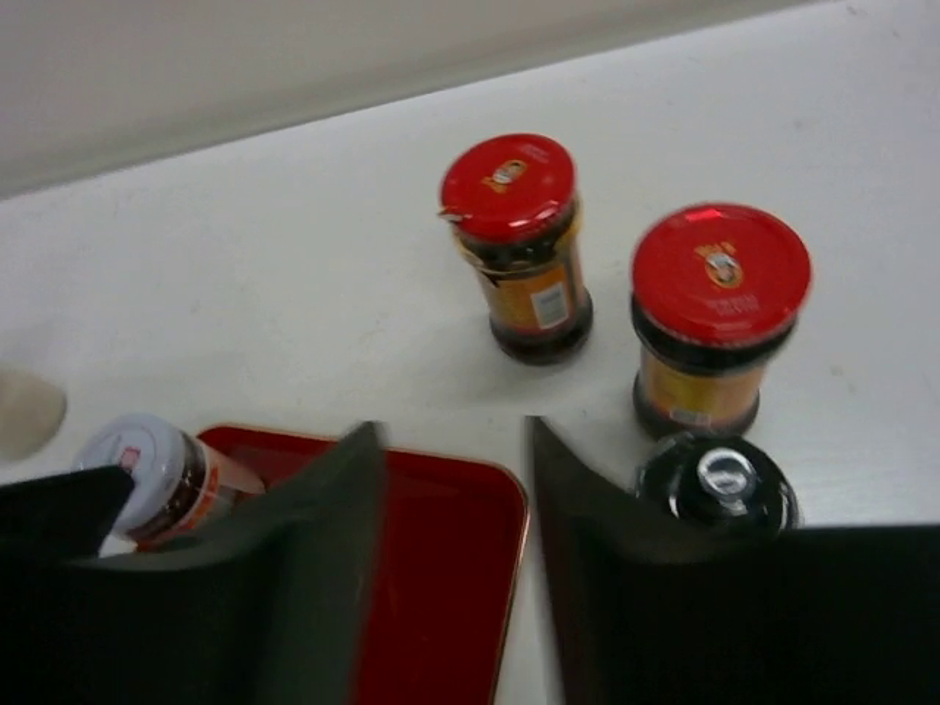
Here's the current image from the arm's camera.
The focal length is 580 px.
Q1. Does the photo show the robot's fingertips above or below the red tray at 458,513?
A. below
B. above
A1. B

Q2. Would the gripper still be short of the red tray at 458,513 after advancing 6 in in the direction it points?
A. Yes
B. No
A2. B

